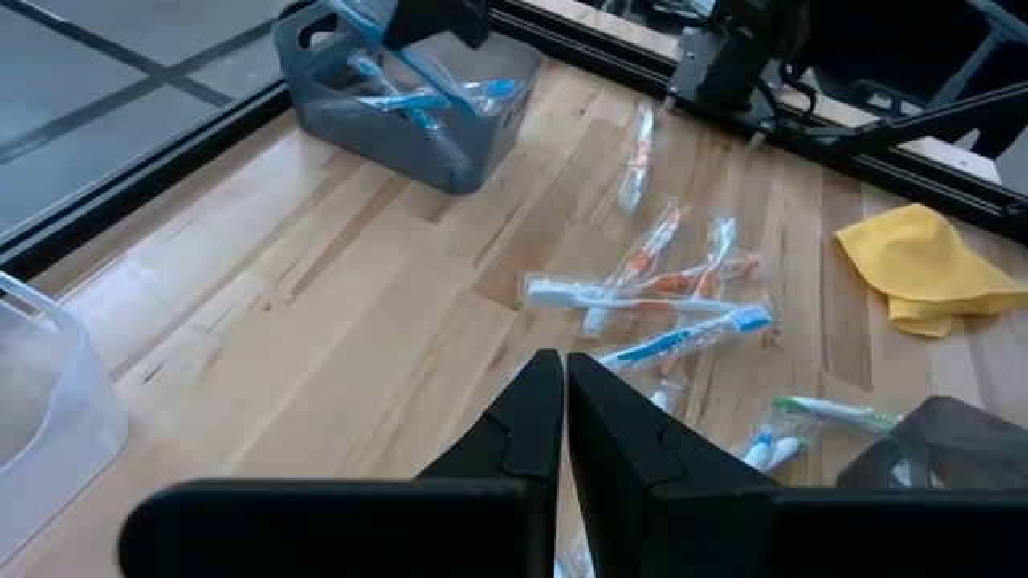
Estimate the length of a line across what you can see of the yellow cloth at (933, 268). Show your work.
Physical span ≈ 11.3 cm
Edges: (909, 204), (954, 322)
Span in pixels = √((954 − 909)² + (322 − 204)²) = 126 px
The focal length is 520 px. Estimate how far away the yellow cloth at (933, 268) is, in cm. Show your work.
Distance = focal length × physical span ÷ span in pixels = 520 × 11.3 ÷ 126 = 46.6 cm
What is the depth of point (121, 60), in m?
1.851
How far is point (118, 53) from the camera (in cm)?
186.7
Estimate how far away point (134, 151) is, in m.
1.577
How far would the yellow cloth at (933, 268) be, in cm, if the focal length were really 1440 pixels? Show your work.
Distance = focal length × physical span ÷ span in pixels = 1440 × 11.3 ÷ 126 = 129.1 cm
